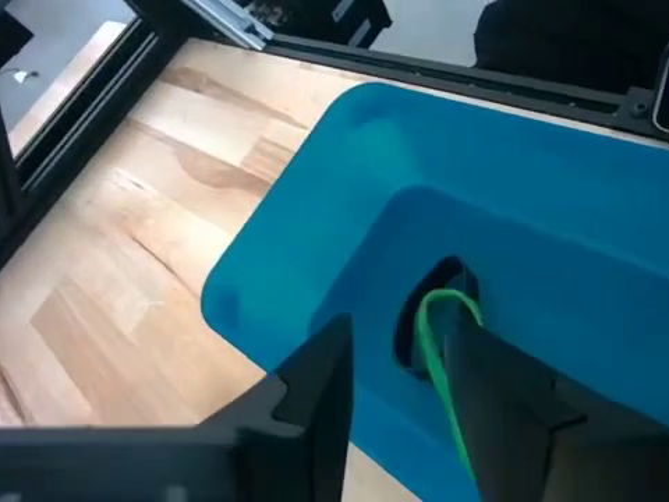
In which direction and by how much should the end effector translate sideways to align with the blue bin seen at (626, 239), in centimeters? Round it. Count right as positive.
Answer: 10
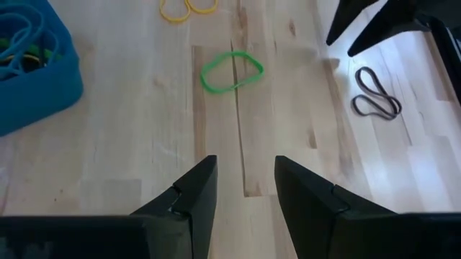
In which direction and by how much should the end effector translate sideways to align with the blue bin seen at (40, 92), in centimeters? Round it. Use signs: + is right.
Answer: -13
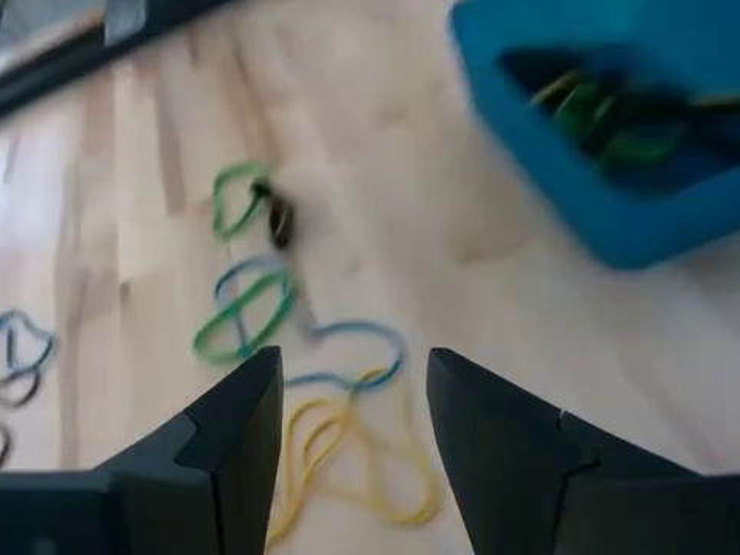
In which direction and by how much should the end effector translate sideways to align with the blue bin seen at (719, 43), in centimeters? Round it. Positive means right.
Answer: 21
